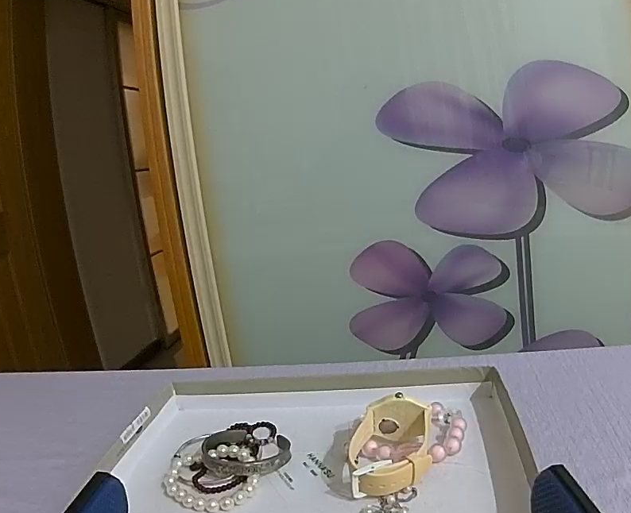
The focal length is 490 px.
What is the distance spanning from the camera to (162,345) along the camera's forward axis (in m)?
2.787

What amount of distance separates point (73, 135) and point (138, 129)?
2.456 ft

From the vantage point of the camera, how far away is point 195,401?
1.411 ft

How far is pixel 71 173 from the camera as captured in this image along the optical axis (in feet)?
6.503

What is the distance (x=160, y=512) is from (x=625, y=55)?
886 mm

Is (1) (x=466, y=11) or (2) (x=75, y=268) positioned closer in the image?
(1) (x=466, y=11)

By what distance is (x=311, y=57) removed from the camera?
0.751 meters

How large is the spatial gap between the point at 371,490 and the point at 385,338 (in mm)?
564

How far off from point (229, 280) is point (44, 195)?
4.224 ft

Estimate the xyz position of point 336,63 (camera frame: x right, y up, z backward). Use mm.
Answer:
(31, 313, -746)

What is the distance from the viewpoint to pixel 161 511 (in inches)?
11.29

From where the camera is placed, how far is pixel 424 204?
773 millimetres

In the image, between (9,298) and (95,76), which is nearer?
(9,298)

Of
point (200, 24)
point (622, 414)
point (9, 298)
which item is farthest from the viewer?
point (9, 298)

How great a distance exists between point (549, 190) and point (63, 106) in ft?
6.552

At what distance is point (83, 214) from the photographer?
205.7 cm

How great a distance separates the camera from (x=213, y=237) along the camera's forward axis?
33.30 inches

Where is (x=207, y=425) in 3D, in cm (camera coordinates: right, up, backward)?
(-9.4, -14.3, -39.6)

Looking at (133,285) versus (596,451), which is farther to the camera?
(133,285)

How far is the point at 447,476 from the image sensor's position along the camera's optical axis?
292 millimetres

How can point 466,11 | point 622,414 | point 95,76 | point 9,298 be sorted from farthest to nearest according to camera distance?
point 95,76, point 9,298, point 466,11, point 622,414

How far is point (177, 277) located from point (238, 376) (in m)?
0.394

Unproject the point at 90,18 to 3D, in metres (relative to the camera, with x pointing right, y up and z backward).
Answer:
(-1.166, 1.291, -2.167)
